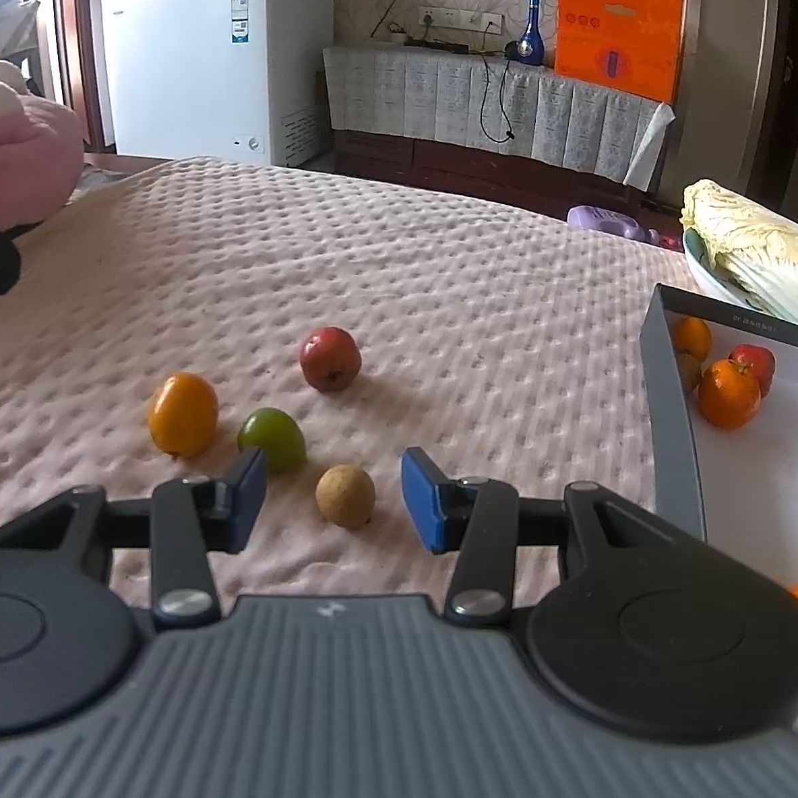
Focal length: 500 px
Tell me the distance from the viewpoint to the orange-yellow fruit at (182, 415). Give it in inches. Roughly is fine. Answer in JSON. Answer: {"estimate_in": 8}
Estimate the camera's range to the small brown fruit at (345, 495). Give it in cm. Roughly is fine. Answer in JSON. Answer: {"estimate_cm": 18}
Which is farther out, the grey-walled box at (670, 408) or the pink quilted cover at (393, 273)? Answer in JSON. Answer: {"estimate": "pink quilted cover"}
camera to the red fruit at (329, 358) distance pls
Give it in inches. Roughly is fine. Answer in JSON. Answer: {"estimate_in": 10}
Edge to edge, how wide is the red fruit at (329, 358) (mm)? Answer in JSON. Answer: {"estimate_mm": 30}
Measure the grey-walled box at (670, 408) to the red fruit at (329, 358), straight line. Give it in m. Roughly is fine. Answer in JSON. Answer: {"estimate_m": 0.17}
